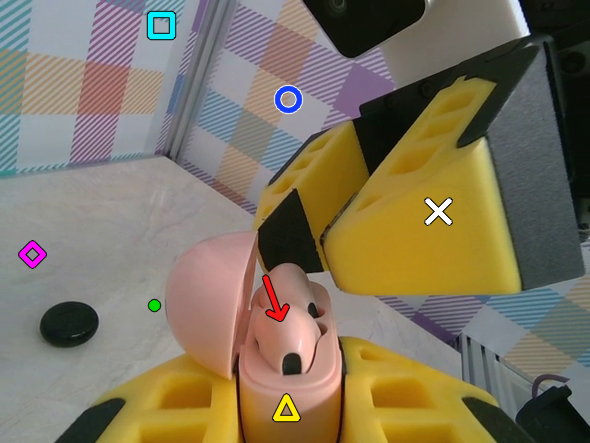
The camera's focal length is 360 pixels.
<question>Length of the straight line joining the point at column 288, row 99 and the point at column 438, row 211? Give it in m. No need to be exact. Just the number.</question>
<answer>0.70</answer>
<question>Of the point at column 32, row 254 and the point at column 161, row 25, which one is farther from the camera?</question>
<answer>point at column 161, row 25</answer>
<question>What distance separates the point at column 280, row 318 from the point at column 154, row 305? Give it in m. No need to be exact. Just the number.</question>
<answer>0.40</answer>
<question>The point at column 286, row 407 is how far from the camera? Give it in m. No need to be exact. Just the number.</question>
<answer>0.06</answer>
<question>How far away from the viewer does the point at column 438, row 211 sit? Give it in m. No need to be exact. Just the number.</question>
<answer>0.07</answer>
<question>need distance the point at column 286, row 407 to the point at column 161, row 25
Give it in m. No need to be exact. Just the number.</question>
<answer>0.73</answer>
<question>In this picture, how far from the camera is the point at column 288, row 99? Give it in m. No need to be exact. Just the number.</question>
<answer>0.73</answer>
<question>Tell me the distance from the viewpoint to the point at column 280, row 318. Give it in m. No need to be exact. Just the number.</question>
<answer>0.07</answer>
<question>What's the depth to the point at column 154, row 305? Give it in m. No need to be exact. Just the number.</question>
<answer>0.43</answer>
